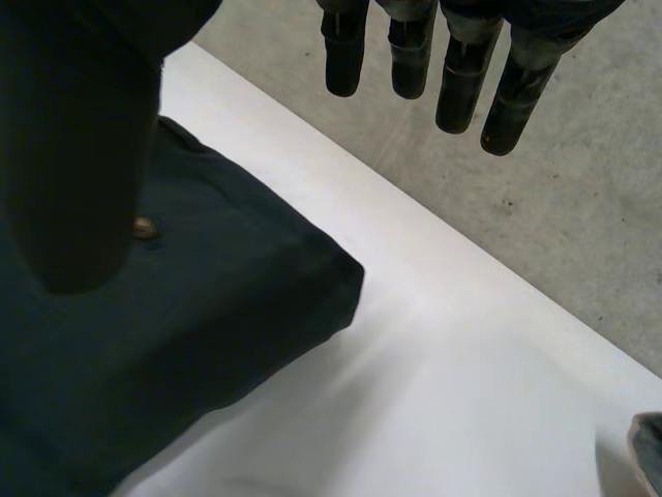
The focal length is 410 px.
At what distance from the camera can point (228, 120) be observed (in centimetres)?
55.9

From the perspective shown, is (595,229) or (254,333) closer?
(254,333)

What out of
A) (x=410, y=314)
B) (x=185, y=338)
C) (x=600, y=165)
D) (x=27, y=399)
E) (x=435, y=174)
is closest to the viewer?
(x=27, y=399)

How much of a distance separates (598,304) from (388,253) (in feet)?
1.064

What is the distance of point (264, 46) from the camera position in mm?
753

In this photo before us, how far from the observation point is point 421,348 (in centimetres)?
33.6

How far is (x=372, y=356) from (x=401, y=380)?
0.086 feet

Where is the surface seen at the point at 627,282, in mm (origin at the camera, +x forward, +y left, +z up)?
(524, -390, -48)

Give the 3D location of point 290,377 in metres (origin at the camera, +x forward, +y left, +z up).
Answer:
(0.252, 0.023, -0.082)

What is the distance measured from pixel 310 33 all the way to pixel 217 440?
675mm

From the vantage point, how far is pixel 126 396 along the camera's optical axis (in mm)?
187

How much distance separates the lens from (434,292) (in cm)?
42.5

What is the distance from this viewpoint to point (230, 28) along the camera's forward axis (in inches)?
31.00

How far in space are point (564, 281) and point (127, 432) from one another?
1.872 ft

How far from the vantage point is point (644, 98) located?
47.7 cm

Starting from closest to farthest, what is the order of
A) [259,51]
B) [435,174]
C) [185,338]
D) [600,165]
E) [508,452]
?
[185,338], [508,452], [600,165], [435,174], [259,51]

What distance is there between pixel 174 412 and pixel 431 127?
21.61 inches

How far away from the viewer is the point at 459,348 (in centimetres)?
36.1

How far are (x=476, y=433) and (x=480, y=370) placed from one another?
0.074 meters

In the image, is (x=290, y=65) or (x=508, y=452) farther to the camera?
(x=290, y=65)

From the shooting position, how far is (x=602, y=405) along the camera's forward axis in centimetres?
39.5

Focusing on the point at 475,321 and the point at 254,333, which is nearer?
the point at 254,333

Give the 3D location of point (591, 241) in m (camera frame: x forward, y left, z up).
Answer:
(0.537, -0.351, 0.005)
